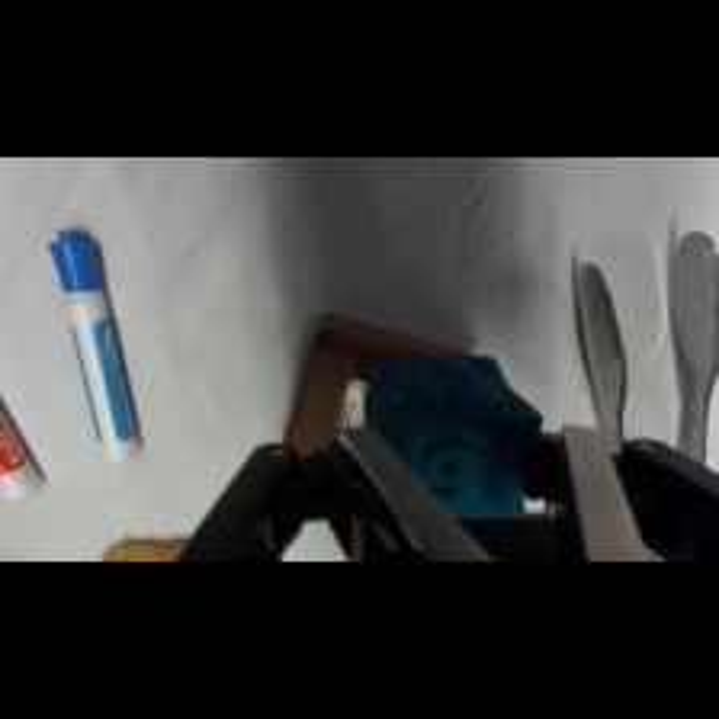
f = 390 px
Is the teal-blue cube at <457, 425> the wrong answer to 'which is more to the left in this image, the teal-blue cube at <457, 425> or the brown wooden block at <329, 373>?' yes
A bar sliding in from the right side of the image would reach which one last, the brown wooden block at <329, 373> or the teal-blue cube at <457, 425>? the brown wooden block
